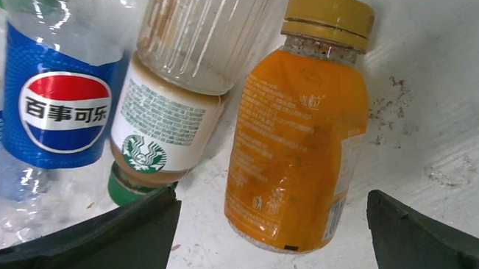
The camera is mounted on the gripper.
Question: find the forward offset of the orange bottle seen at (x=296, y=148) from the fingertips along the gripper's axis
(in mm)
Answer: 7 millimeters.

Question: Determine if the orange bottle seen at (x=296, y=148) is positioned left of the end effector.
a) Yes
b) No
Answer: b

